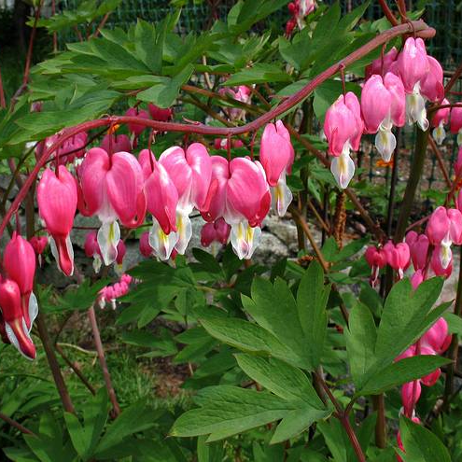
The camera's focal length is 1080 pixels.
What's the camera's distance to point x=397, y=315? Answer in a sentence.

The photo places point x=397, y=315 at a depth of 0.465 metres.

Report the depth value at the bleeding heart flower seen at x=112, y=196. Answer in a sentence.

The distance from the camera to the bleeding heart flower seen at x=112, y=196 is 0.425 metres.

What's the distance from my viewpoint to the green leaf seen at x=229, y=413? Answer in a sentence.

Along the camera's viewing axis, the green leaf seen at x=229, y=413 is 0.436 metres out.

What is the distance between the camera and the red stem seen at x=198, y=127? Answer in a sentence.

From the lens, the red stem seen at x=198, y=127 is about 0.422 metres away.

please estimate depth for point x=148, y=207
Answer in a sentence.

Point x=148, y=207 has a depth from the camera of 0.426 metres.

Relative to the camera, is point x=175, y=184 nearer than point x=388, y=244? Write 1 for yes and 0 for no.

1

